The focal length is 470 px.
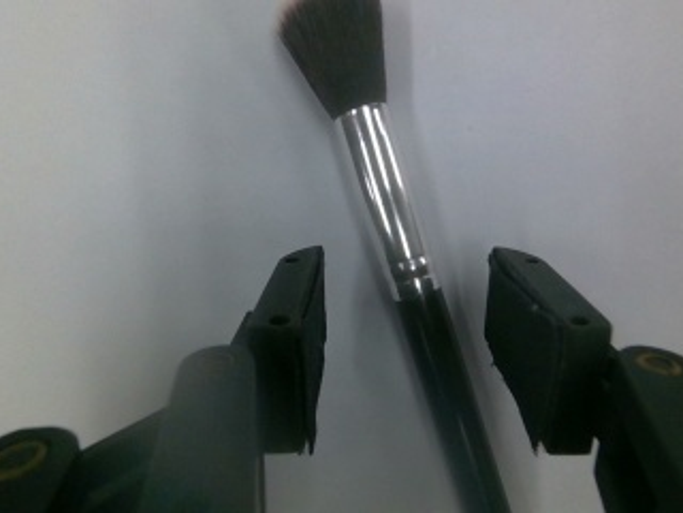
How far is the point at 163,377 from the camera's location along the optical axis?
12.9 centimetres

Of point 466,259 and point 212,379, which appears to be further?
point 466,259

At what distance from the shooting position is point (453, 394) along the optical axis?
0.367ft

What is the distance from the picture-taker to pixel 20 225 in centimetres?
13.0

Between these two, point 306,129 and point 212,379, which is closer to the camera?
point 212,379

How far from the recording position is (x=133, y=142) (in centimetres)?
12.5

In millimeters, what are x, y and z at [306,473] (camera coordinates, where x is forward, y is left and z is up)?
(127, 10, -59)

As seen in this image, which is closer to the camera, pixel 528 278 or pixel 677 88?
pixel 528 278

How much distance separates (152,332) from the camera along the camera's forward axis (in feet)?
0.423

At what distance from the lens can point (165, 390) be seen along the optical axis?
130 mm

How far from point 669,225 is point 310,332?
9.7cm

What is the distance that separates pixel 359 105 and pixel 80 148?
0.077m

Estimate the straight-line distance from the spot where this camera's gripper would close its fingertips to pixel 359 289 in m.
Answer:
0.015

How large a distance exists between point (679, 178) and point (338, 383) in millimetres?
102

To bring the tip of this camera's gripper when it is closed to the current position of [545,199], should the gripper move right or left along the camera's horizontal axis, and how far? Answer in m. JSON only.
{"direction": "right", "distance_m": 0.037}

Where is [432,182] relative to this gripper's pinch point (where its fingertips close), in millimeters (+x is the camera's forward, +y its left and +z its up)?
(6, -8, 25)

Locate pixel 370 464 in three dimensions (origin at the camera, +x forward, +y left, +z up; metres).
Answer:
(0.125, -0.008, -0.056)

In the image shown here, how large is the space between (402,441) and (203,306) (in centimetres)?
6.4

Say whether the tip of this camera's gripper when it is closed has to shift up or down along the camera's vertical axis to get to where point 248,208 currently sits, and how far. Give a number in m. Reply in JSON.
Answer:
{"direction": "up", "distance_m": 0.019}

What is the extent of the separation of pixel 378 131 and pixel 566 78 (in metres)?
0.050

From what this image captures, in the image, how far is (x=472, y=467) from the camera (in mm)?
113

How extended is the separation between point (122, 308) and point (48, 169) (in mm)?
42

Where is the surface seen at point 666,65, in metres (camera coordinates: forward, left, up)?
(0.110, -0.081, 0.047)

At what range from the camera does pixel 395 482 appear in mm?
125

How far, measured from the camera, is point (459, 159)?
117mm
